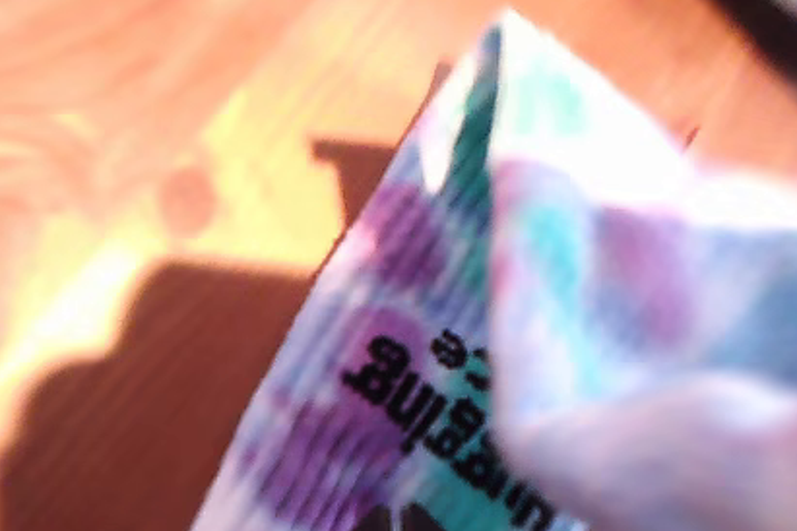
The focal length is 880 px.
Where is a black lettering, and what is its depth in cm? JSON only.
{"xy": [377, 378], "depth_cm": 17.0}
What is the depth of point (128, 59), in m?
0.17
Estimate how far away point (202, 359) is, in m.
0.17
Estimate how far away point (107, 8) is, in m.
0.17
